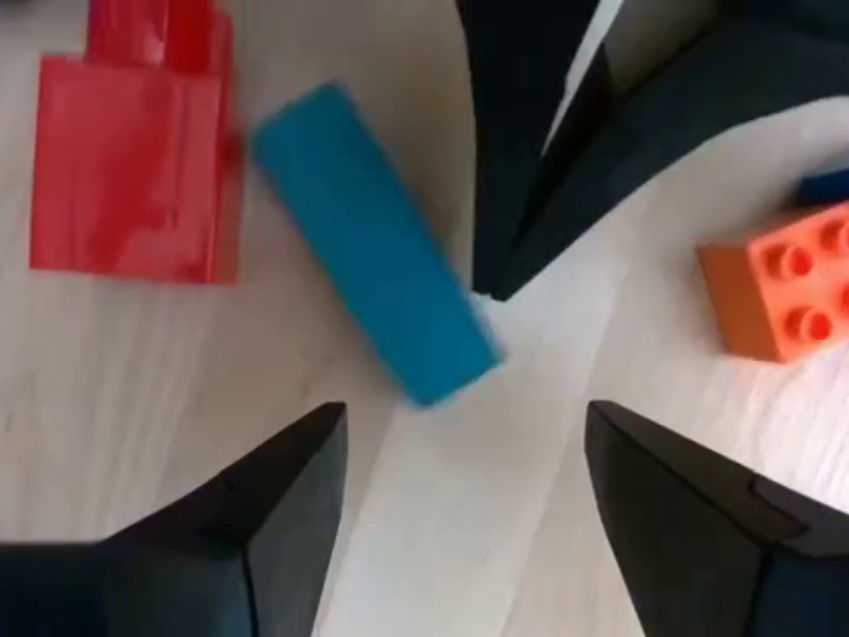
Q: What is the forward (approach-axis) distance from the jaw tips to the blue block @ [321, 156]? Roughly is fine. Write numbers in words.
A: Three centimetres
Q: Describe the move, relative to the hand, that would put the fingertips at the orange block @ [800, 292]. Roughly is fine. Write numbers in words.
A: Right by eight centimetres, up by one centimetre, forward by four centimetres
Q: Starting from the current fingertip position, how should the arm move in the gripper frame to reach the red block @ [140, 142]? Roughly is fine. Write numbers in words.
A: Left by six centimetres, up by five centimetres, forward by one centimetre
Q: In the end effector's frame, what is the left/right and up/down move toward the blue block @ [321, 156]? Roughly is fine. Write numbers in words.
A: Left by three centimetres, up by five centimetres
